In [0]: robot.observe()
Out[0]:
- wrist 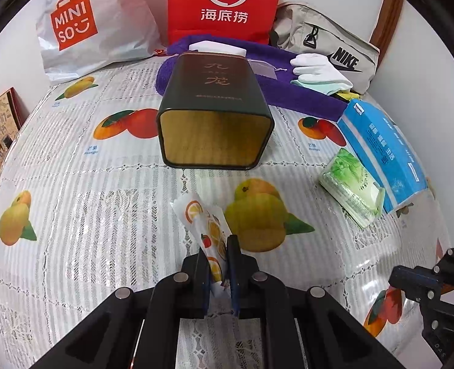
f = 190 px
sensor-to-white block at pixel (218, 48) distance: 23.5 cm
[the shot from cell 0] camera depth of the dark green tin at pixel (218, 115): 11.4 cm
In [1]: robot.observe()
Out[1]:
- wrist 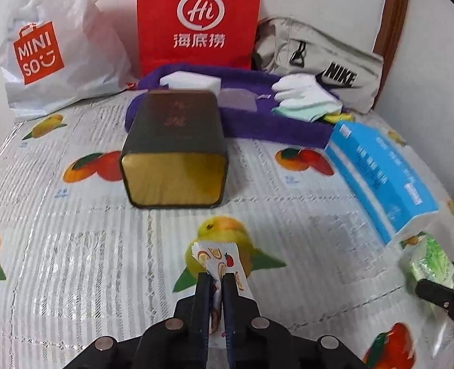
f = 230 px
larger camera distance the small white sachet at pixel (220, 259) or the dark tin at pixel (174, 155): the dark tin
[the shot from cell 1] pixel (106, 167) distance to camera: 21.9 cm
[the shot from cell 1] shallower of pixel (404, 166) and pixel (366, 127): pixel (404, 166)
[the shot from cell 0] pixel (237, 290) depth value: 7.2 cm
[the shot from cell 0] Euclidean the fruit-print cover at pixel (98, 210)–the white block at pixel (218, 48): 27.3 cm
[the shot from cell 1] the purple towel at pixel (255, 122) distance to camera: 27.1 cm
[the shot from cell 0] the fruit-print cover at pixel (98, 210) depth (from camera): 12.3 cm
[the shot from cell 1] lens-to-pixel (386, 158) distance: 21.3 cm
